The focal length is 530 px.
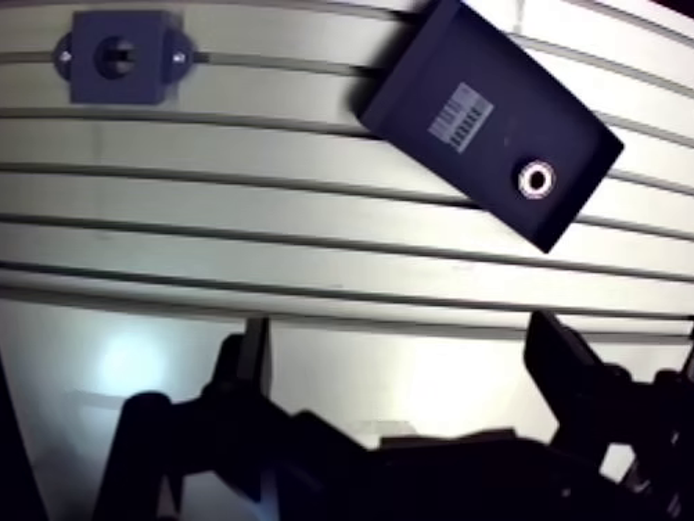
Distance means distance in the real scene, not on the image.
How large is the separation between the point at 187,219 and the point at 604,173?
0.37 m

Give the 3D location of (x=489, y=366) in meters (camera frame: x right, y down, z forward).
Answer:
(0.149, 0.109, 0.531)

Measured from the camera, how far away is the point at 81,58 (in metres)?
0.35

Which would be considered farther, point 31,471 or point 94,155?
point 31,471

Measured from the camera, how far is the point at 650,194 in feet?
1.57

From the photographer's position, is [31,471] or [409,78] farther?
[31,471]

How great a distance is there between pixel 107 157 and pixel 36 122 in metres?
0.07

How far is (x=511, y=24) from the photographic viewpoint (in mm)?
400

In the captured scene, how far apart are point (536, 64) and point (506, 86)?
3.5 cm

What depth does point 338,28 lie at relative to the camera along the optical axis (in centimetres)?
39.2

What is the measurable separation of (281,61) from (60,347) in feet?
1.13

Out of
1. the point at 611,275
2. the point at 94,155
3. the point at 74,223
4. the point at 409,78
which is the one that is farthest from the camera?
the point at 611,275

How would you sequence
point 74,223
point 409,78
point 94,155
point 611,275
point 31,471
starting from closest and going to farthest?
1. point 409,78
2. point 94,155
3. point 74,223
4. point 611,275
5. point 31,471

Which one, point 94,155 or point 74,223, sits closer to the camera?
point 94,155

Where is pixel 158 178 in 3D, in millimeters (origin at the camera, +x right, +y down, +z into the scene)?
(-160, -71, 431)

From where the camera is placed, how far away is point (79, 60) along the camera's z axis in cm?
35.4

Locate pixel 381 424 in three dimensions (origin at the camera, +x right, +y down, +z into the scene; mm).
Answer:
(38, 174, 548)

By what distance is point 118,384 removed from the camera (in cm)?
49.2

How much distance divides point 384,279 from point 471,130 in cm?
15.5

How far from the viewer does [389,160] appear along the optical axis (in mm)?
441

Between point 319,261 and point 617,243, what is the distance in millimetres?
305

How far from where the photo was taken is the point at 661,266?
1.689ft

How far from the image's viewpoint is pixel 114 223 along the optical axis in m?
0.44
